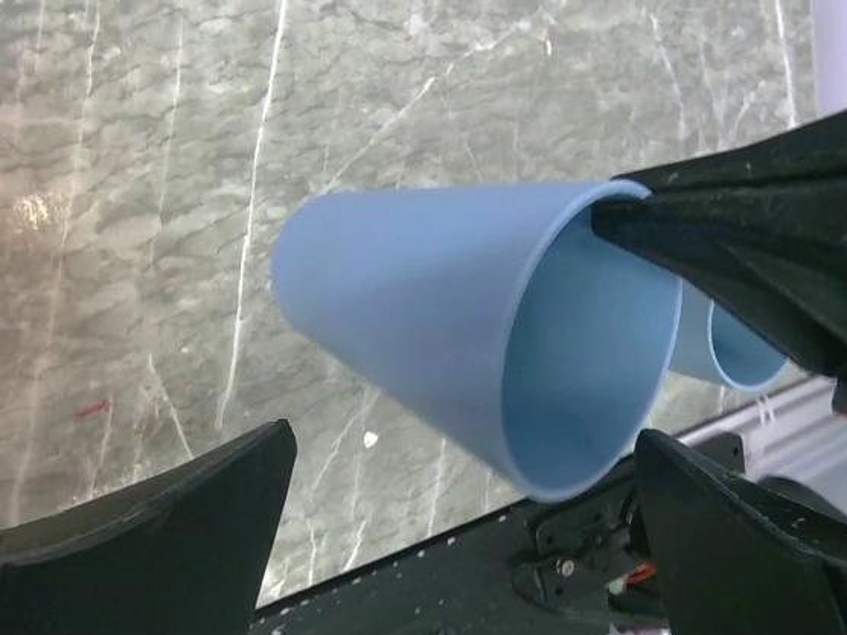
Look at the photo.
the light-blue cup width estimate: 7.5 centimeters
length of the light-blue cup: 11.5 centimeters
the light-blue cup camera range: 14.5 centimeters
